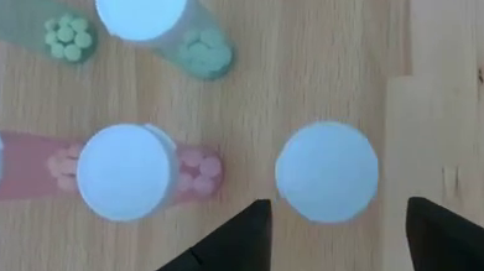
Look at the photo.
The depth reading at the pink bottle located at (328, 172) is 4 inches.
